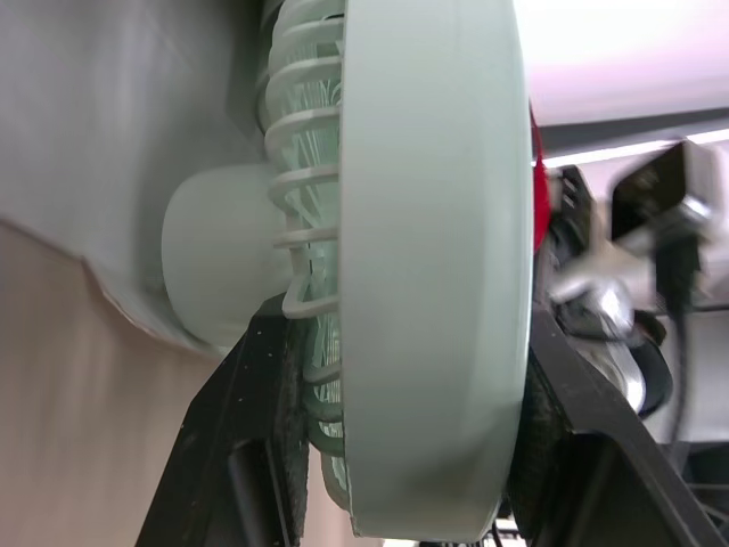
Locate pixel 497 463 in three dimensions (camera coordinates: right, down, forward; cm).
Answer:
(1.8, 2.7, 6.2)

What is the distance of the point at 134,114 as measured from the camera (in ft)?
0.396

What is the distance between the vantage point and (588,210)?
0.210m

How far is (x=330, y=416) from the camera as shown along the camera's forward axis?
0.070 m

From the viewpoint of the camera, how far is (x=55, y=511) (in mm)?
91

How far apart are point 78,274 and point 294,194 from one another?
0.063 metres

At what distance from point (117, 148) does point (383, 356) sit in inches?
3.80

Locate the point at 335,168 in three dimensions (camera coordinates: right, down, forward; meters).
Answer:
(-0.004, -0.015, 0.064)

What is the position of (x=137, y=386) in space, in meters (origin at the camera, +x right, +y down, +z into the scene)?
(-0.058, 0.029, 0.114)

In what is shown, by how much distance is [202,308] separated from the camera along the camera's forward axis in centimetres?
12.2

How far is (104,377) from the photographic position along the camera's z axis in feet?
0.347

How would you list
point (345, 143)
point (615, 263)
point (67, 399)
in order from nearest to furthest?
1. point (345, 143)
2. point (67, 399)
3. point (615, 263)

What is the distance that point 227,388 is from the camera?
6.3 cm

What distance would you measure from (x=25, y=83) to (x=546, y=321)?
0.112 meters

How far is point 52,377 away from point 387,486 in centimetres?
7.5

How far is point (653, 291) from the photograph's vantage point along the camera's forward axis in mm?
216

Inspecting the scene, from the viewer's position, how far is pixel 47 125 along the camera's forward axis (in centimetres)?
9.7

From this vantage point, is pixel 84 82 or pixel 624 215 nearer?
pixel 84 82

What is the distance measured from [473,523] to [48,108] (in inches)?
4.60

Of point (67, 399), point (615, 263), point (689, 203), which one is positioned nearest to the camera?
point (67, 399)

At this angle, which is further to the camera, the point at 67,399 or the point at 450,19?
the point at 67,399

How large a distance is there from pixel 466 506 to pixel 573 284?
0.177 meters

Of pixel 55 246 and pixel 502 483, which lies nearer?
pixel 502 483
